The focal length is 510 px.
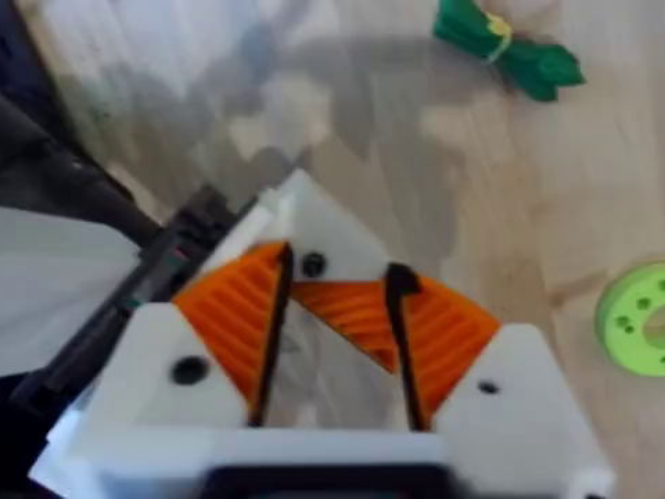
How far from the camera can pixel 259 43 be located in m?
0.333

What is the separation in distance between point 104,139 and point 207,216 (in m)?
0.208

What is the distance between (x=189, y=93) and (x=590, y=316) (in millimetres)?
340

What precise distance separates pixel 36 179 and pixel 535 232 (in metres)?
0.315

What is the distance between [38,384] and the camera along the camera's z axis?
0.192 m

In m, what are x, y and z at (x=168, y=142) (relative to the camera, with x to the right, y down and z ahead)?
(-0.116, -0.076, 0.358)

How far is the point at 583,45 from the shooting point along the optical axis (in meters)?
0.326

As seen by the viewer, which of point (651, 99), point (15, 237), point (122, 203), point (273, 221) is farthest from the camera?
point (651, 99)

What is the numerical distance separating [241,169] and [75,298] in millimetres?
200

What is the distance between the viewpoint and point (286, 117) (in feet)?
1.144

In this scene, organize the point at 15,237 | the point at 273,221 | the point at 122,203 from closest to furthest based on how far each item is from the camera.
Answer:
the point at 15,237, the point at 273,221, the point at 122,203

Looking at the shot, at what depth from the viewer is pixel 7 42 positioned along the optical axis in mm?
333

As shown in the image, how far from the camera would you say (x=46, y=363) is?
190 millimetres

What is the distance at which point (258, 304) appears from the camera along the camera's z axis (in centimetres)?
17.1

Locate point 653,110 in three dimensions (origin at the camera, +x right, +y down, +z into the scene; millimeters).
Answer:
(214, -93, 337)

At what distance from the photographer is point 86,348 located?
0.628 feet

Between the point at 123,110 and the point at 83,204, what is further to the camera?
the point at 123,110

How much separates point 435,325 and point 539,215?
0.779 ft

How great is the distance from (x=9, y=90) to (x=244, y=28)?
0.166 m

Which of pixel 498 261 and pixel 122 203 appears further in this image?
pixel 498 261

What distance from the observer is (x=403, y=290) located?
0.578 ft

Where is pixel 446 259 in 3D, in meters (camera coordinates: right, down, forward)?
(0.085, 0.008, 0.380)

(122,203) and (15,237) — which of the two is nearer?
(15,237)
